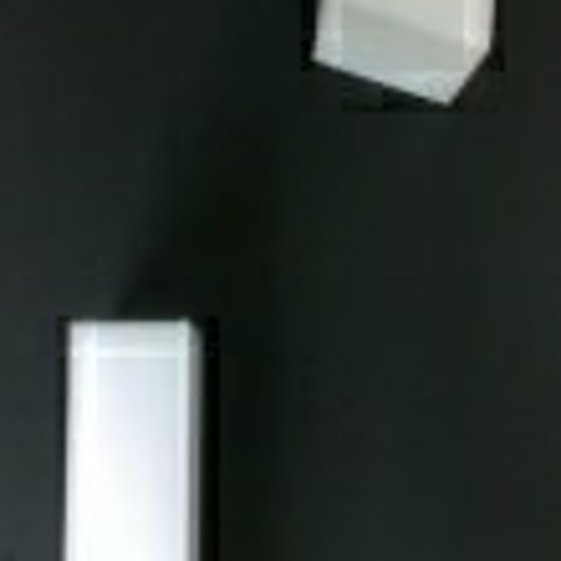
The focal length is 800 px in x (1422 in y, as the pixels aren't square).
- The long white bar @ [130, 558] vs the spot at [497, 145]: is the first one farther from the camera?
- no
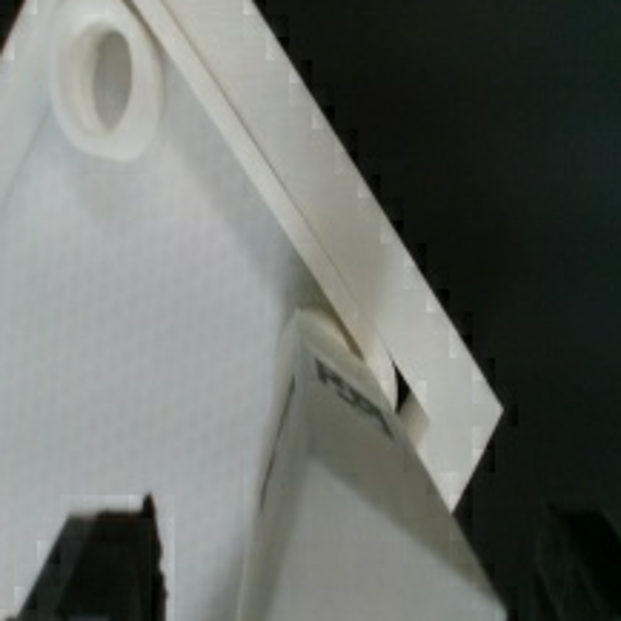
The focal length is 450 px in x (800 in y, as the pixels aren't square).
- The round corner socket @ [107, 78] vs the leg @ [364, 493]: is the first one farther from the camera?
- yes
